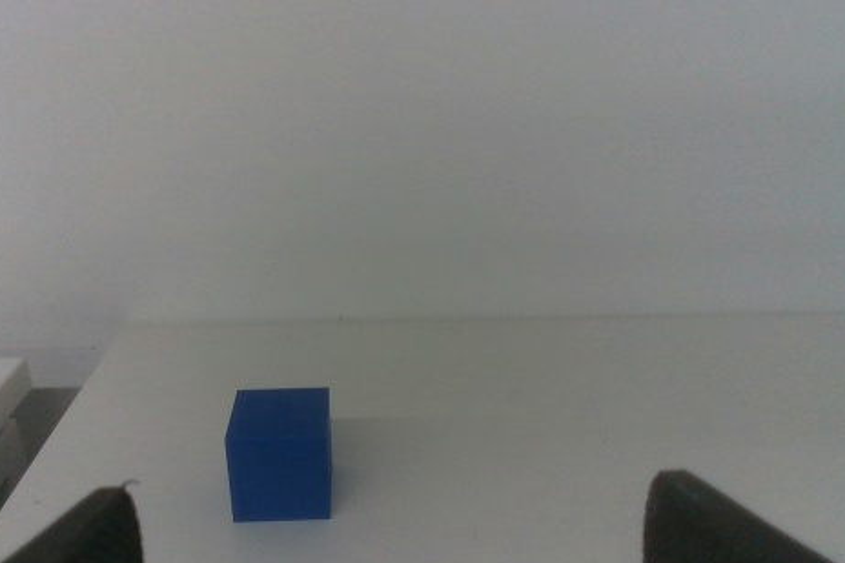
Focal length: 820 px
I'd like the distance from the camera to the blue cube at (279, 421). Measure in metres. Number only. 0.417
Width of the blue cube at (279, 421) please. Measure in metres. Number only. 0.051
